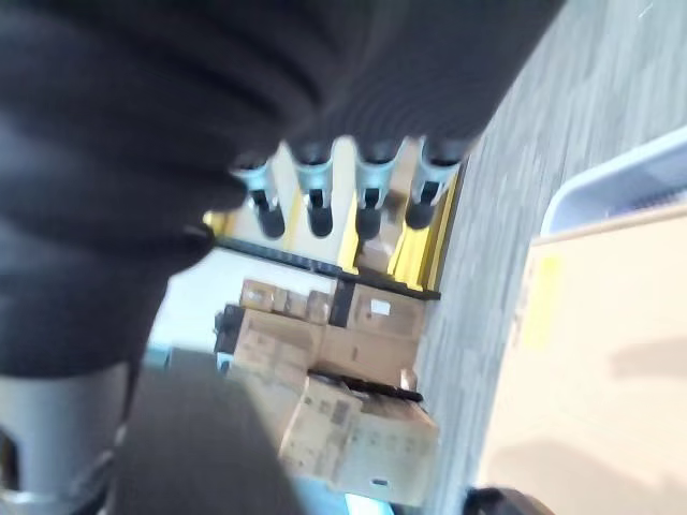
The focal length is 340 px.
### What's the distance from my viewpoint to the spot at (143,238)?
7.4 cm

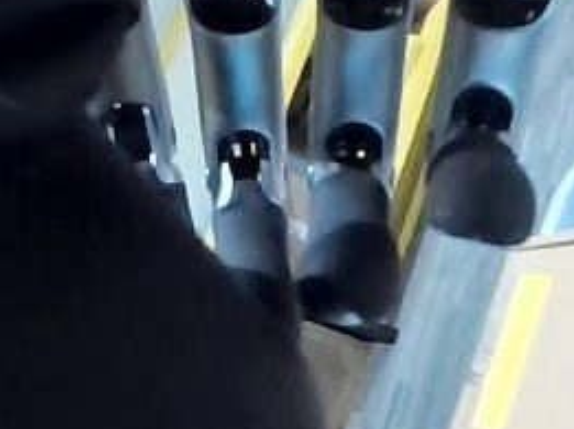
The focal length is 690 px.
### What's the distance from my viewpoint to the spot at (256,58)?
12.3 cm

